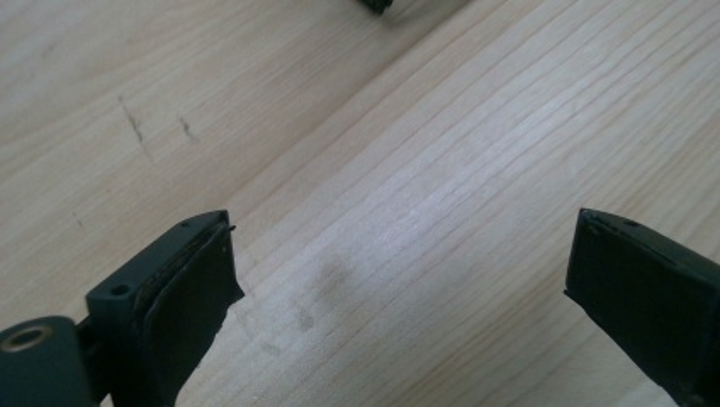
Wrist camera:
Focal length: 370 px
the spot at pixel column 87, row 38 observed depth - 7.6 in.
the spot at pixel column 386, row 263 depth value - 5.4 in.
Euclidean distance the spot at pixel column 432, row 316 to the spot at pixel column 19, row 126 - 8.7 in.
